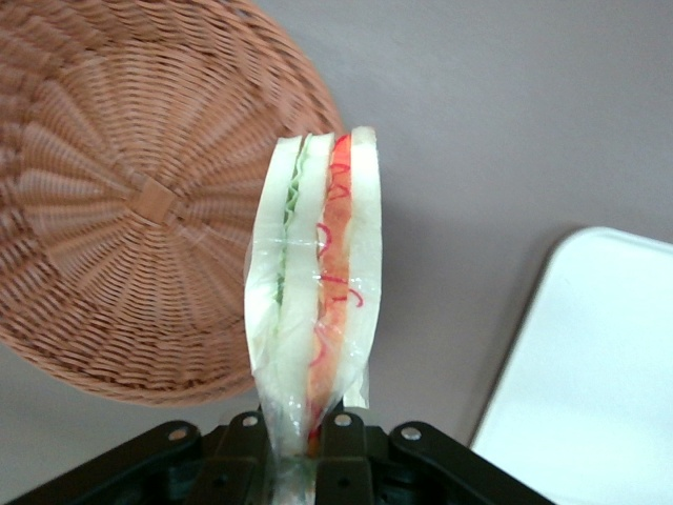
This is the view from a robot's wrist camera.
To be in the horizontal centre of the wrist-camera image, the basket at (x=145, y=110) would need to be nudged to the right.
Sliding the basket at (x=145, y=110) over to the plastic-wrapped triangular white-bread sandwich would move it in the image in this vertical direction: down.
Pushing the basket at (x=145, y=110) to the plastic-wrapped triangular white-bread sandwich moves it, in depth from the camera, closer
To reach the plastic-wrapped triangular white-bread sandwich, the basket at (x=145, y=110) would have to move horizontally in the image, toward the right.
